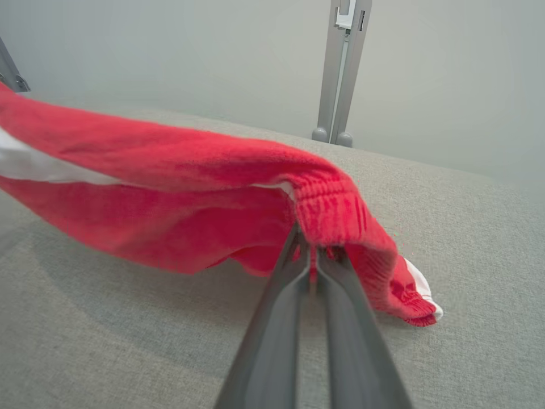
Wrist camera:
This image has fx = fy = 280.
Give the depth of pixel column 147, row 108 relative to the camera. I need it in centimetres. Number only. 52.1
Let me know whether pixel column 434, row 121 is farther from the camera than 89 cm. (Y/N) N
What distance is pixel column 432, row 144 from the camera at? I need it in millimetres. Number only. 639
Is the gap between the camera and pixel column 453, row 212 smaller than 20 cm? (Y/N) N
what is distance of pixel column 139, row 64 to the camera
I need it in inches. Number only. 30.1
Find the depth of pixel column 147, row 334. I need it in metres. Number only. 0.217
